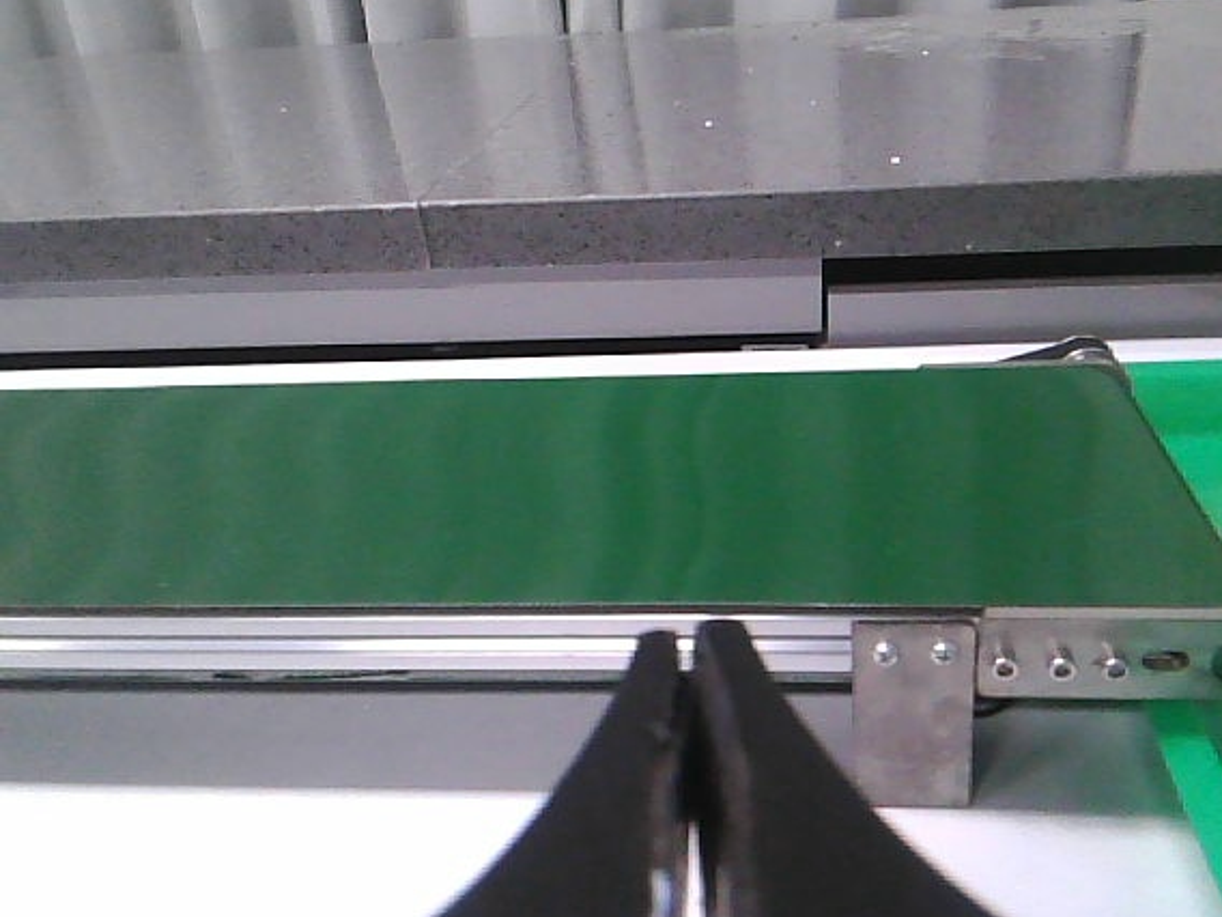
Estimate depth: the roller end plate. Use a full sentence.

In this image, the depth of the roller end plate is roughly 28.6 cm.

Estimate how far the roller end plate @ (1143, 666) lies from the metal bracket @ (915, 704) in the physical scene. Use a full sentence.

The direct distance between the metal bracket and the roller end plate works out to 6.1 cm.

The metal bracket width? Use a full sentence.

The real width of the metal bracket is roughly 3.4 cm.

